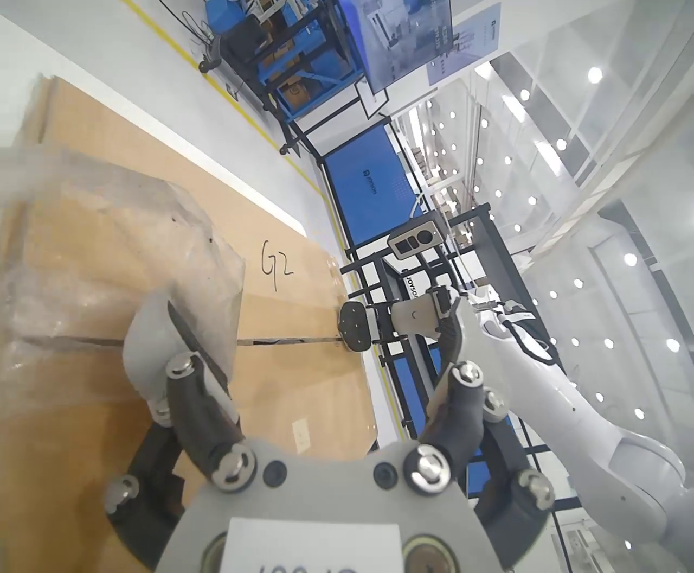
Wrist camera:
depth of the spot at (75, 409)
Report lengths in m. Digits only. 0.075
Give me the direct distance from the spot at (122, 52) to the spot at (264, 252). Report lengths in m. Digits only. 1.846
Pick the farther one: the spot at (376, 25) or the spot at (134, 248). spot at (376, 25)
